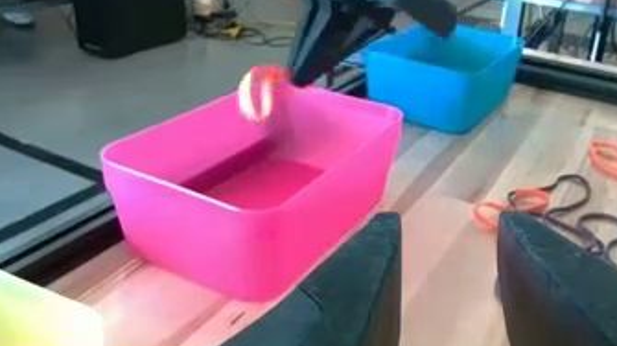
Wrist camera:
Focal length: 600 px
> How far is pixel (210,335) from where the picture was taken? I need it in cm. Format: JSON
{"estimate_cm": 33.1}
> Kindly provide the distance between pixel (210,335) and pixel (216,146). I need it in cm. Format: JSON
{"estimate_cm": 16.9}
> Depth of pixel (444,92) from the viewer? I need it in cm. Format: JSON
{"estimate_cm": 55.4}
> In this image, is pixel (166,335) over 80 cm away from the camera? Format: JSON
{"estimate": false}
